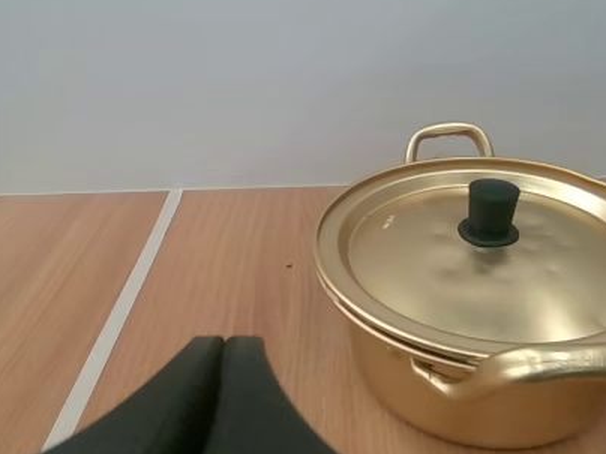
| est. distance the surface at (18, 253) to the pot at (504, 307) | 36 centimetres |
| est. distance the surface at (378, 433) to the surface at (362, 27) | 29 centimetres |
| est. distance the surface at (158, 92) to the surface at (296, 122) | 11 centimetres |
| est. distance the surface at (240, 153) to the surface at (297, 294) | 17 centimetres |
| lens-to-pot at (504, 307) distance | 24 centimetres |
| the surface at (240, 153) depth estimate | 49 centimetres |
